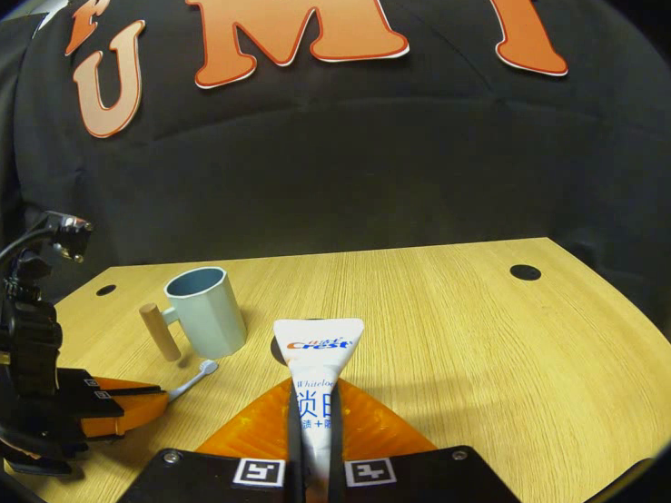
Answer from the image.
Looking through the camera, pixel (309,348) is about fifteen centimetres away.
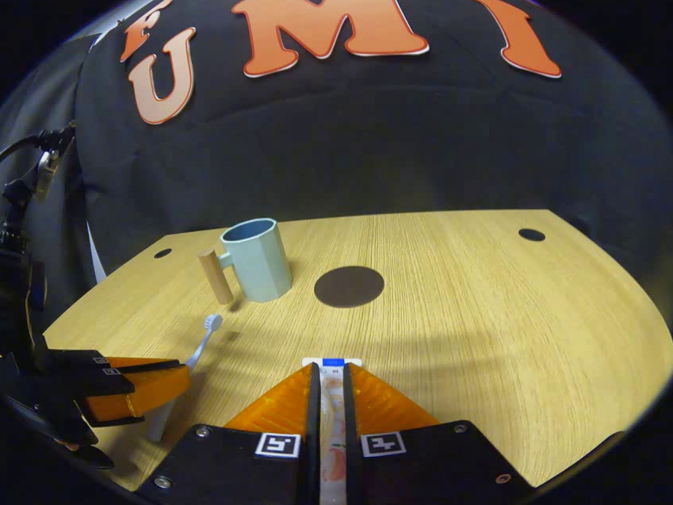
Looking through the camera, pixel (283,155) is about forty-seven centimetres away.
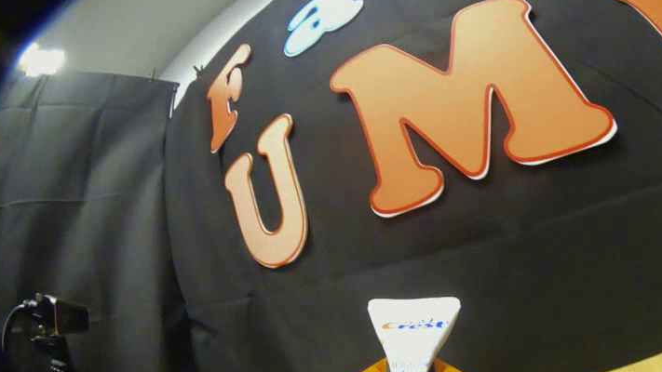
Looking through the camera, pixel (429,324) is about thirteen centimetres away.
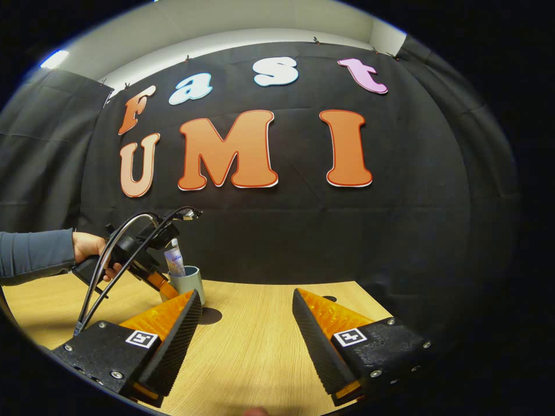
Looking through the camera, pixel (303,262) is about fifty-seven centimetres away.
